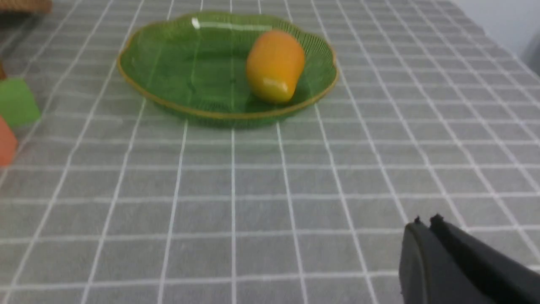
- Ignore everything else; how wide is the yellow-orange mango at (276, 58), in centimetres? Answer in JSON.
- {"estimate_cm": 6.1}
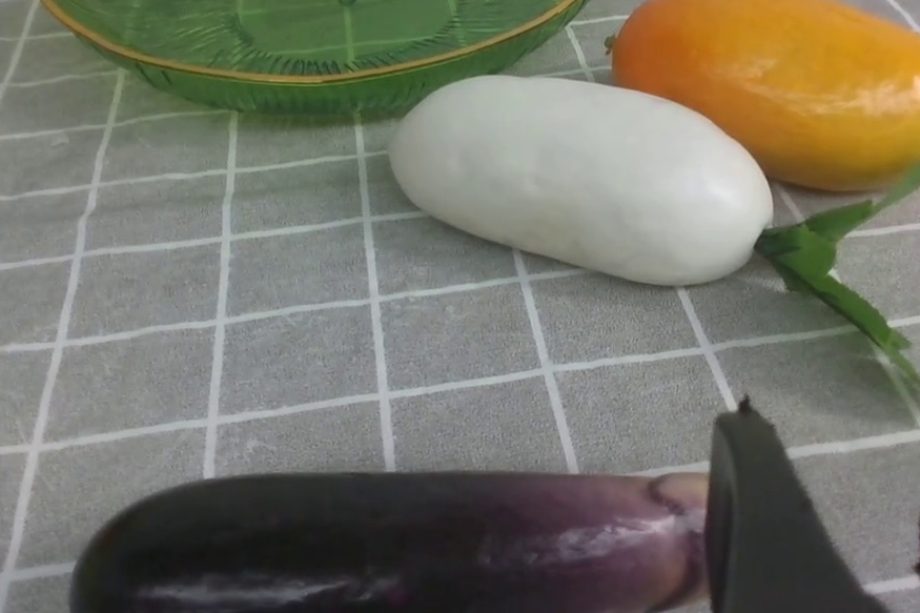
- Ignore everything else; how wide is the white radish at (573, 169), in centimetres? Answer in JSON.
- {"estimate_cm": 5.5}
